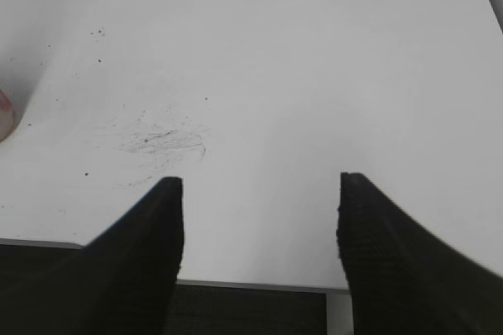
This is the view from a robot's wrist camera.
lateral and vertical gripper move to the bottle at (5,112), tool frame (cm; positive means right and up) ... [-24.5, -8.3]
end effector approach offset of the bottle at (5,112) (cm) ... 27.3
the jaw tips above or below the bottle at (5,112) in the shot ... below
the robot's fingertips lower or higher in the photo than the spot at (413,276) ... higher
